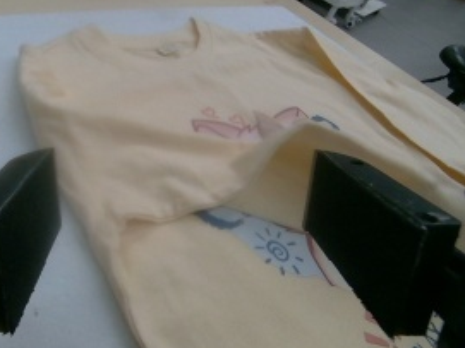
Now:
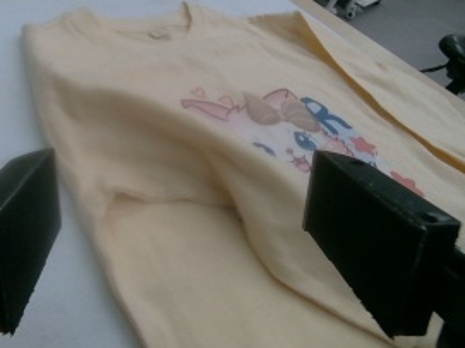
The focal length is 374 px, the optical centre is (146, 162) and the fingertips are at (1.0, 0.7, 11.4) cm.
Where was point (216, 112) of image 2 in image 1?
[228, 132]
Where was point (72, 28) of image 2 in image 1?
[80, 45]
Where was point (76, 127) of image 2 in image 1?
[83, 150]
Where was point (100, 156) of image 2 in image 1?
[107, 181]
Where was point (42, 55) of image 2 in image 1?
[48, 75]
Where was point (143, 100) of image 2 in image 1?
[155, 124]
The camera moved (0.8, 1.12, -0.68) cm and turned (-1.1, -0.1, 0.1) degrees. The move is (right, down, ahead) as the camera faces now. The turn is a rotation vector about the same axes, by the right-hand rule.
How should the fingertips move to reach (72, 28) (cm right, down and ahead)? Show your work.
Same point in image 1: (80, 45)
Lens distortion: small
Without the rotation = (80, 45) rotated by (1.1, 0.1, -0.1) degrees = (80, 37)
Shift in y = 37 − 28 = 9 px, too small to triangulate
Depth ≈ 33.6 cm
Right of the camera = (x − centre x) × depth ÷ focal length = (72 − 146) × 33.6 ÷ 374 = -6.6 cm
Down from the camera = (y − centre y) × depth ÷ focal length = (28 − 162) × 33.6 ÷ 374 = -12.0 cm
From the fingertips = (right, down, depth) − fingertips = (-6.6, -12.0, 33.6) − (1.0, 0.7, 11.4) = (-7.6, -12.7, 22.2) cm
Between the fingers? no
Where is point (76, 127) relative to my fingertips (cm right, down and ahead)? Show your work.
Same point in image 1: (83, 150)
Lens distortion: small
Without the rotation = (83, 150) rotated by (1.1, 0.1, -0.1) degrees = (84, 143)
Shift in y = 143 − 127 = 16 px
Pixels from centre = 143 − 162 = -19 px
Depth = (focal length × move down − pixels from centre × move ahead) ÷ shift = (374 × 1.12 − (-19) × (-0.68)) ÷ 16 = (418.88 − 12.92) ÷ 16 = 405.96 ÷ 16 = 25.4 cm
Right of the camera = (x − centre x) × depth ÷ focal length = (76 − 146) × 25.4 ÷ 374 = -4.8 cm
Down from the camera = (y − centre y) × depth ÷ focal length = (127 − 162) × 25.4 ÷ 374 = -2.4 cm
From the fingertips = (right, down, depth) − fingertips = (-4.8, -2.4, 25.4) − (1.0, 0.7, 11.4) = (-5.8, -3.1, 14.0) cm
Between the fingers? no
